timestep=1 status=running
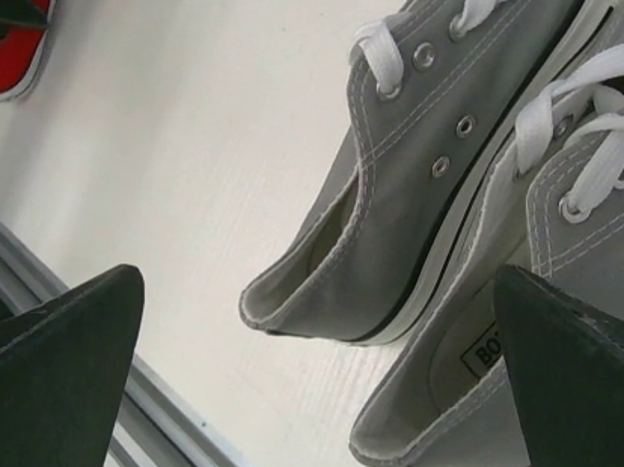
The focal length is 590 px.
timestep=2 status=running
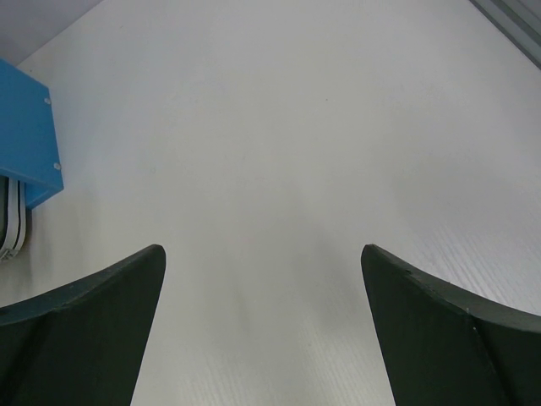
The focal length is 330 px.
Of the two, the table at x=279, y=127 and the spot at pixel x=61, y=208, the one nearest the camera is the table at x=279, y=127.
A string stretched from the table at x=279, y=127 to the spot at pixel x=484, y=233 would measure 22 centimetres.
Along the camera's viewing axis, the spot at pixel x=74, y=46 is 54 centimetres out.
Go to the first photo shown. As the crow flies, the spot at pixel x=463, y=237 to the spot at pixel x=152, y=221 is 23 centimetres.
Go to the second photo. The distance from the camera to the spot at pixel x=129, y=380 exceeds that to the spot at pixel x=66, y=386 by 3 centimetres.
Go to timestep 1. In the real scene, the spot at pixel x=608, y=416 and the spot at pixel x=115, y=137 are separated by 41 centimetres, point to point.
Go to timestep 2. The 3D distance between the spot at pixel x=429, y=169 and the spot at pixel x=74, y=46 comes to 57 centimetres.
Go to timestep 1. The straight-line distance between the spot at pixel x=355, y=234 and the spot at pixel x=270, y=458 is 15 centimetres.
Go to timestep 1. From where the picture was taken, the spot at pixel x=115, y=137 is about 44 centimetres away.
